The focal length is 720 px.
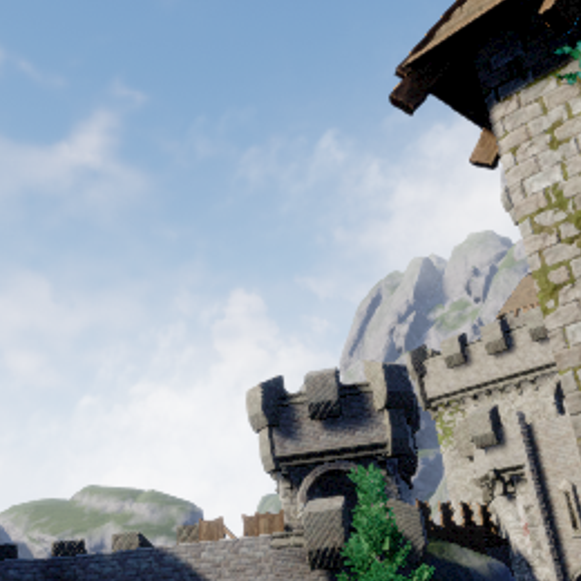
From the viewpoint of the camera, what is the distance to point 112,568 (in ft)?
84.7

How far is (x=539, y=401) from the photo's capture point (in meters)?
44.1

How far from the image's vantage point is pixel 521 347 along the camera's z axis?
148ft

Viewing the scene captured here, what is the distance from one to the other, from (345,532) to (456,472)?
24791 millimetres

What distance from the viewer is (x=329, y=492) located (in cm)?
3355

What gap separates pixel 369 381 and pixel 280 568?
8907 mm

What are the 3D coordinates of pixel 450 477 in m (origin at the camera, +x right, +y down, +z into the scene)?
(10.05, 11.87, 47.03)

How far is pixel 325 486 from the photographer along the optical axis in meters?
33.7

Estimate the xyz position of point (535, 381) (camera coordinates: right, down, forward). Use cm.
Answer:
(1456, 537, 4440)

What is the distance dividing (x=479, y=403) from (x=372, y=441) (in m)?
19.3

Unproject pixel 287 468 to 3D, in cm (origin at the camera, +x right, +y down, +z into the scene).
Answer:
(-24, 733, 3000)

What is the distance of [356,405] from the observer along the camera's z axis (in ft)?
98.8

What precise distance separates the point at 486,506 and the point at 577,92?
38.9 m

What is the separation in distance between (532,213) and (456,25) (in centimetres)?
219

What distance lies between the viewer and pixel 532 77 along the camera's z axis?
23.5 feet

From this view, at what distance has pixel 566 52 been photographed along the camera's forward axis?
22.6ft

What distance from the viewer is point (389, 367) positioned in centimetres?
2995
